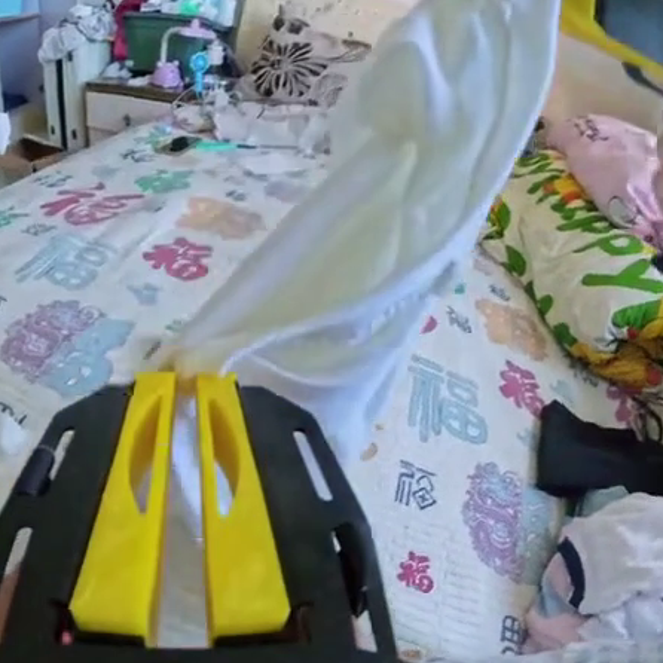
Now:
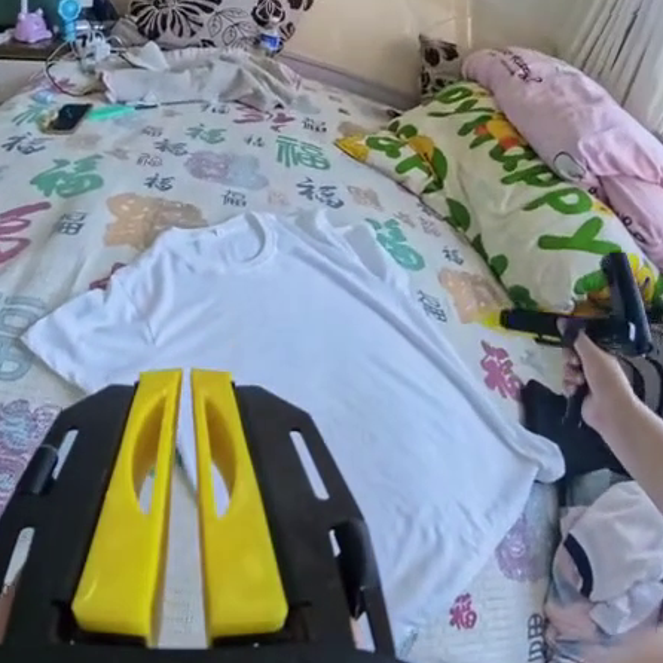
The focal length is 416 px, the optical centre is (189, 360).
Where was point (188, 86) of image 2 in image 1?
[285, 134]
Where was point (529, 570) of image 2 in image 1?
[513, 571]
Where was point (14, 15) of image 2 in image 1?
[154, 63]
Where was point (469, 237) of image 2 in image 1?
[522, 281]
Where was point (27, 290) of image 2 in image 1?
[106, 239]
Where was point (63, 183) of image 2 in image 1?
[158, 184]
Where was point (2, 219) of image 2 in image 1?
[104, 199]
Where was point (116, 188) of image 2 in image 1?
[200, 192]
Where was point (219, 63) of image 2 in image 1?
[316, 118]
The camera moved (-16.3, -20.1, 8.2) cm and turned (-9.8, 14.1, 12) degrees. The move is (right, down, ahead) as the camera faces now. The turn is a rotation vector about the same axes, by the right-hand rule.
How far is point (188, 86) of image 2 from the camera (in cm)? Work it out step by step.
Match in image 1: (285, 134)
Lens distortion: too large to triangulate
Estimated depth ≈ 111.8 cm
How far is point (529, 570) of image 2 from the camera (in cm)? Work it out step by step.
Match in image 1: (513, 571)
Lens distortion: too large to triangulate
Estimated depth ≈ 45.1 cm
